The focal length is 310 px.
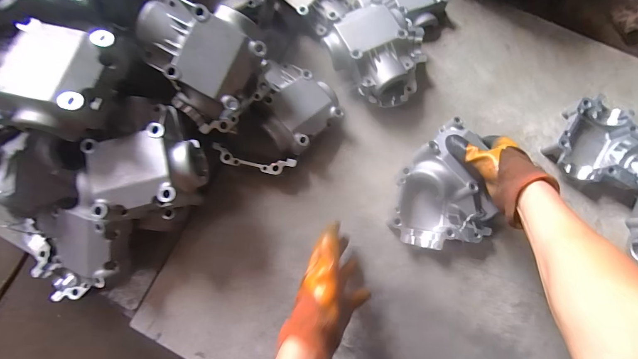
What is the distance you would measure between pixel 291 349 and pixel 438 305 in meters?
0.269

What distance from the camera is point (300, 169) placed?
0.531 m

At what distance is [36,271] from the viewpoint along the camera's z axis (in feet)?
1.548

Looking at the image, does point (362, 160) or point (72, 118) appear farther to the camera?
point (362, 160)

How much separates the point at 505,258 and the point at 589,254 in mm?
280

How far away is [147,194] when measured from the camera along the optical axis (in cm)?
37.0

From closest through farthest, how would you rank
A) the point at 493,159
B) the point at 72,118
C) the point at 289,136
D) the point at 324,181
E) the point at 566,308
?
the point at 566,308 < the point at 72,118 < the point at 493,159 < the point at 289,136 < the point at 324,181

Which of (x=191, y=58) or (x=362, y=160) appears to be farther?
(x=362, y=160)

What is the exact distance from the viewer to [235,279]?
1.652 feet

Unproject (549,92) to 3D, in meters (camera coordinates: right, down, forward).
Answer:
(0.410, -0.155, 0.556)

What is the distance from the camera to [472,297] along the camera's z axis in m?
0.495

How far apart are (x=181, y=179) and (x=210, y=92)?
12.2 centimetres

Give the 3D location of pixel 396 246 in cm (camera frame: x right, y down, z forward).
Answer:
(12.7, 10.9, 50.8)

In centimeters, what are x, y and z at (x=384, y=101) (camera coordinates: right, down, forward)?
(10.9, -12.9, 51.6)

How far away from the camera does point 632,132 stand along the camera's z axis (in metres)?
0.491

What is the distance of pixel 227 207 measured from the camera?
0.511 meters

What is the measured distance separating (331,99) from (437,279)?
1.083ft

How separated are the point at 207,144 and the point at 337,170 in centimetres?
21.7

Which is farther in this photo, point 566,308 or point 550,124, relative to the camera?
point 550,124

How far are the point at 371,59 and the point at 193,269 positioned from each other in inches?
17.17

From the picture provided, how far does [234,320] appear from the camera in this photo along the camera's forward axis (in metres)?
0.492

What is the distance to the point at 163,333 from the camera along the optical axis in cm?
48.9

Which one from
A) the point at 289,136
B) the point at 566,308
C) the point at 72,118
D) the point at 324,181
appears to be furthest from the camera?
the point at 324,181
